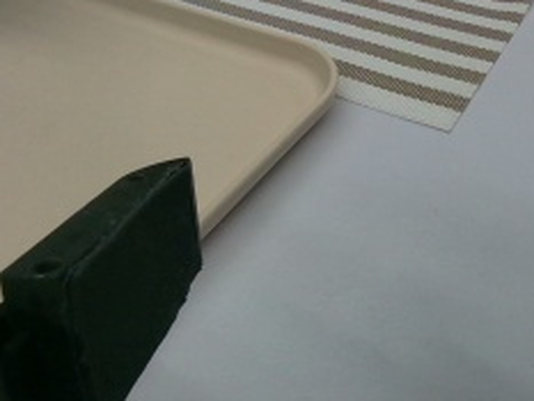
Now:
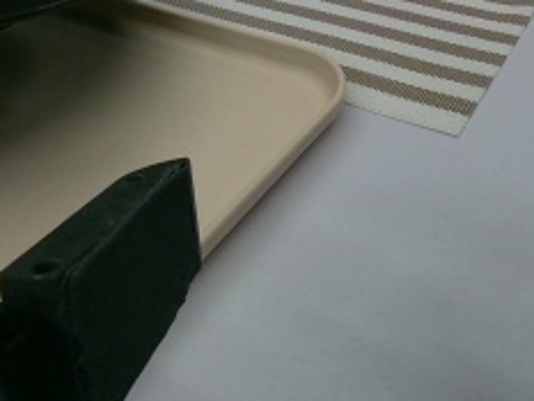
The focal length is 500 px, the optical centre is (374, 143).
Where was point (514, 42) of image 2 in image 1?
[507, 39]
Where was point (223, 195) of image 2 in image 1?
[212, 188]
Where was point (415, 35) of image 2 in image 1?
[409, 30]
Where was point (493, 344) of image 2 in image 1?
[482, 340]
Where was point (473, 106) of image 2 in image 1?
[465, 102]
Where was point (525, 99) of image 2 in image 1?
[518, 96]
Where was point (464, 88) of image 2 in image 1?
[456, 83]
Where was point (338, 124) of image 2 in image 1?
[329, 118]
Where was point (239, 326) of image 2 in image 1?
[226, 319]
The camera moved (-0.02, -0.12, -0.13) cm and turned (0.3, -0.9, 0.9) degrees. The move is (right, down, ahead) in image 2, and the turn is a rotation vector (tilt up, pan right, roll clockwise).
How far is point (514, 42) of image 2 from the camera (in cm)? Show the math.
Same point in image 1: (507, 39)
Lens distortion: small
Without the rotation = (507, 39) rotated by (-0.3, 0.9, -0.9) degrees = (514, 39)
Disparity in y = 39 - 42 = -3 px, too small to triangulate
Depth by eye ~ 26.4 cm
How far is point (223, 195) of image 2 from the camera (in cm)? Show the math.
Same point in image 1: (212, 188)
Lens distortion: small
Without the rotation = (212, 188) rotated by (-0.3, 0.9, -0.9) degrees = (221, 193)
Disparity in x = 221 - 223 = -2 px, too small to triangulate
Depth by eye ~ 17.8 cm
